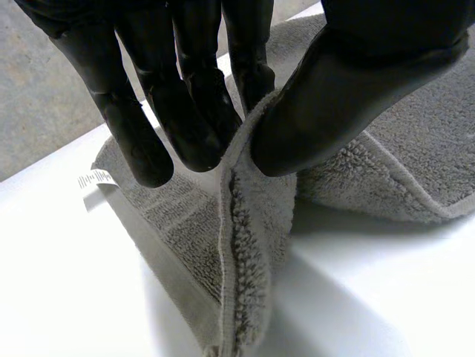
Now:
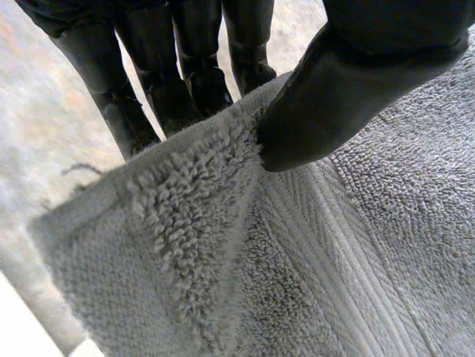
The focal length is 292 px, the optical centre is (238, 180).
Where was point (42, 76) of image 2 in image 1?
out of view
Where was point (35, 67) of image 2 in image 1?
out of view
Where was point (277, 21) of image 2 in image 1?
out of view
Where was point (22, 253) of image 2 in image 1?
out of view
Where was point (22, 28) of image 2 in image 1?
out of view
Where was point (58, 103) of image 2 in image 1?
out of view
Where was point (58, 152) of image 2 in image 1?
out of view
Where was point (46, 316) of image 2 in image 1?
out of view
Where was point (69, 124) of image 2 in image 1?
out of view
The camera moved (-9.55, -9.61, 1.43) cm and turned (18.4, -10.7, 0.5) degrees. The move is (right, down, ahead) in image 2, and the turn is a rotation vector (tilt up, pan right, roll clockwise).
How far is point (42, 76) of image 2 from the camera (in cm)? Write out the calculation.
Match in image 1: out of view, so can't triangulate
Depth ≈ 55.4 cm
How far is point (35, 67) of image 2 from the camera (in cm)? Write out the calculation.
Match in image 1: out of view, so can't triangulate
Depth ≈ 55.0 cm
